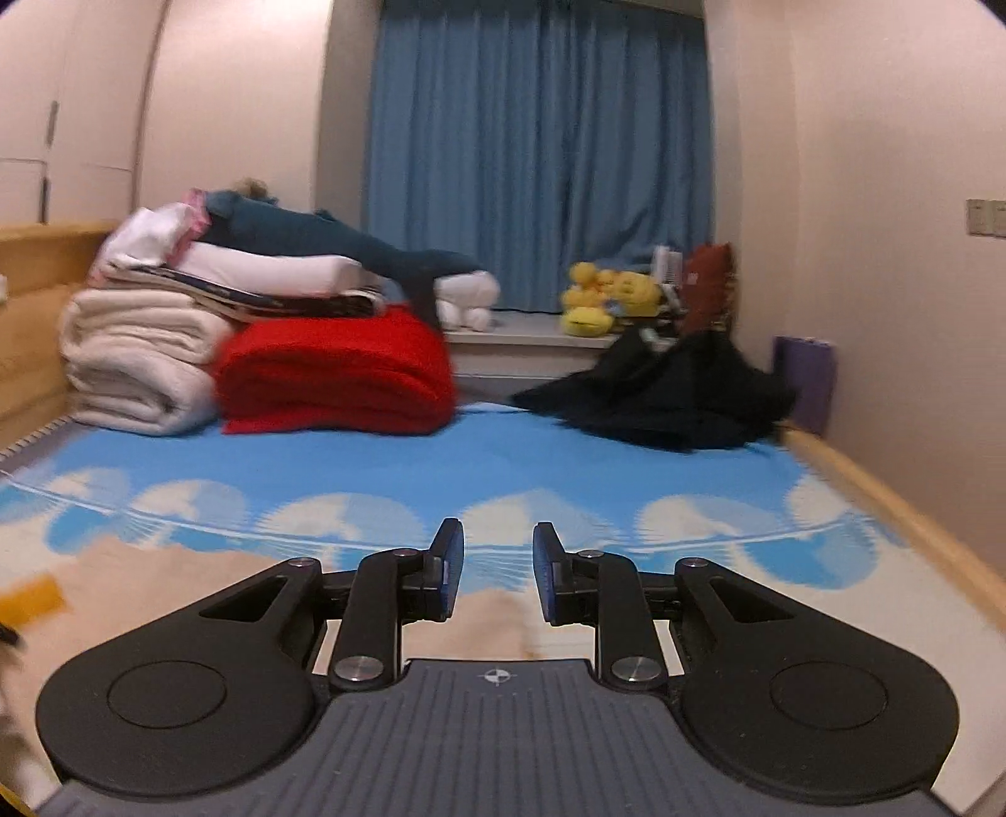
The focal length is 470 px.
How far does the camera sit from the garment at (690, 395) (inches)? Close to 39.5 inches.
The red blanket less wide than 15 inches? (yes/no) Yes.
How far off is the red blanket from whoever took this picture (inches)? The camera is 38.0 inches from the red blanket.
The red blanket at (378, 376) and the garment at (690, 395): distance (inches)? About 27.0 inches apart.
